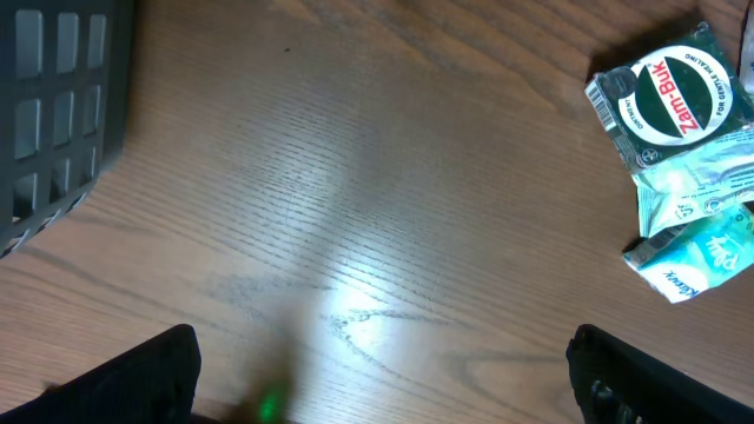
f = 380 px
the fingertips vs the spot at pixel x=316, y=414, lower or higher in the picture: higher
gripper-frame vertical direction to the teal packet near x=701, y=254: down
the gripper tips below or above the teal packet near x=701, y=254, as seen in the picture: below
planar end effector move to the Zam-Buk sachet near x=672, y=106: right: 0.165 m / up: 0.032 m
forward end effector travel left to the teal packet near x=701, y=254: 0.144 m
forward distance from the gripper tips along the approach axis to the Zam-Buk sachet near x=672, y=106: 0.148 m
